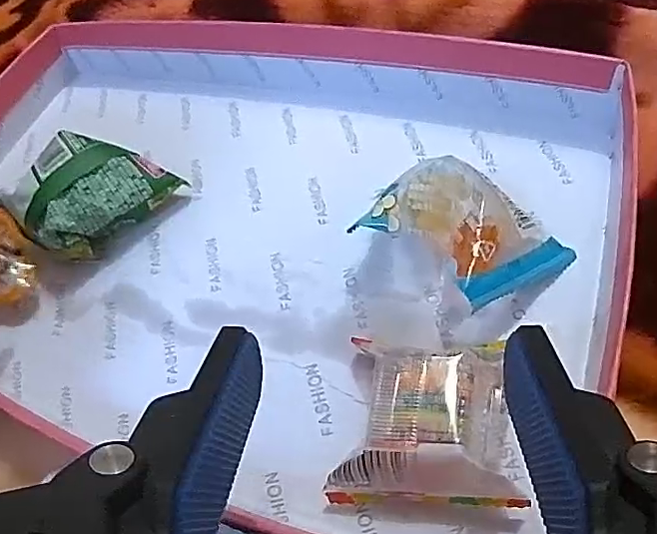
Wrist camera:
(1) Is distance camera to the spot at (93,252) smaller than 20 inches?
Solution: yes
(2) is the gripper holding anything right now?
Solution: it doesn't look like it's gripping anything, the jaws are open with a clear wrapped pack near the right one.
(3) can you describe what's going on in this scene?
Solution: an open two-jaw gripper is reaching over a shallow white box with a pink rim and the word fashion printed all over the inside. a few small wrapped packs are spread around in it, including a green one on the left and clear ones on the right. the box is sitting on an orange and dark patterned fabric.
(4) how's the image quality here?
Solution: it's bright enough to make things out, but the picture is a bit soft and grainy, with fine print hard to read.
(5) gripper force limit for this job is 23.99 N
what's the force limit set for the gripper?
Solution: 23.99 N
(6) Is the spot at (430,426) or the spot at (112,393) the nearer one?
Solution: Going with the spot at (430,426).
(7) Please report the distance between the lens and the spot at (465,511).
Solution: It's 5.9 inches away.
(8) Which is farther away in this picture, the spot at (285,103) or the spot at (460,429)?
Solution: My answer is the spot at (285,103).
